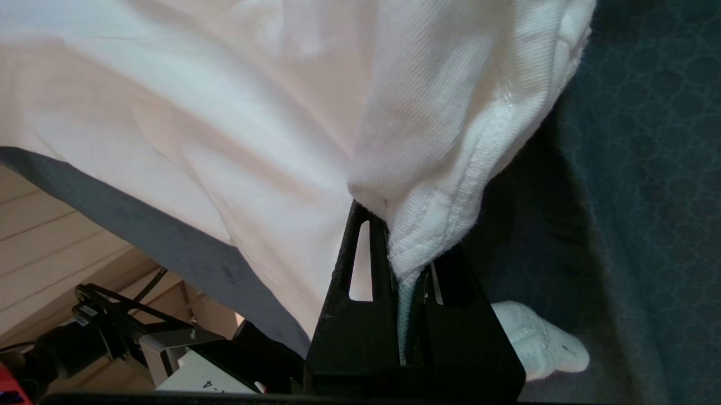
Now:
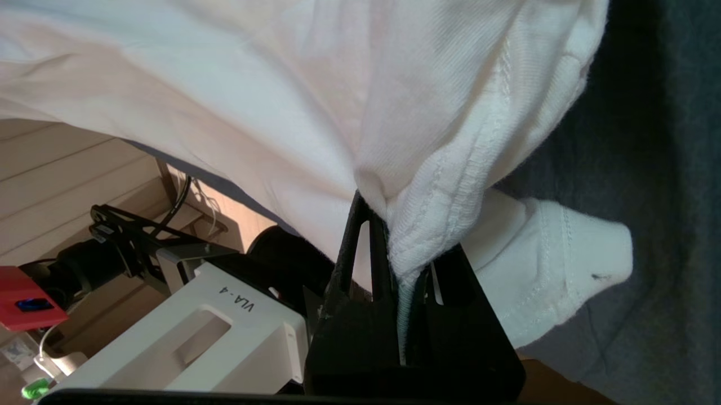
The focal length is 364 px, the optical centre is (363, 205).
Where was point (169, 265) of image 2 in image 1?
[153, 354]
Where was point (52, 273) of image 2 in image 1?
[27, 361]
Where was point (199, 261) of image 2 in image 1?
[183, 349]
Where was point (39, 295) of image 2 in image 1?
[12, 387]
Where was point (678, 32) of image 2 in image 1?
[630, 260]
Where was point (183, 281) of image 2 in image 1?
[167, 373]
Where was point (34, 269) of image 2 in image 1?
[11, 357]
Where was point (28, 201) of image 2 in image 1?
[13, 264]
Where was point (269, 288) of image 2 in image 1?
[255, 382]
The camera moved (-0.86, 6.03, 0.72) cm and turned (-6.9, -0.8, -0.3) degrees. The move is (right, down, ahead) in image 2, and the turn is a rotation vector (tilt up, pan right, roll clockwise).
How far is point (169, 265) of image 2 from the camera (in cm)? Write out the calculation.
In image 1: (153, 354)
Lens distortion: small
Corrected for the turn = (153, 354) rotated by (6.9, 0.8, 0.3) degrees = (167, 303)
Disparity in y = 303 - 265 = 38 px
Pixels from centre = 303 - 205 = 98 px
Depth = (focal length * move down - pixels from centre * move ahead) / disparity = (364 * 6.03 - 98 * 0.72) / 38 = (2194.92 - 70.56) / 38 = 2124.36 / 38 = 55.9 cm
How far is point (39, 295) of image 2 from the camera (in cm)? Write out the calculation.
In image 1: (12, 387)
Lens distortion: small
Corrected for the turn = (12, 387) rotated by (6.9, 0.8, 0.3) degrees = (38, 332)
Disparity in y = 332 - 295 = 37 px
Pixels from centre = 332 - 205 = 127 px
Depth = (focal length * move down - pixels from centre * move ahead) / disparity = (364 * 6.03 - 127 * 0.72) / 37 = (2194.92 - 91.44) / 37 = 2103.48 / 37 = 56.9 cm
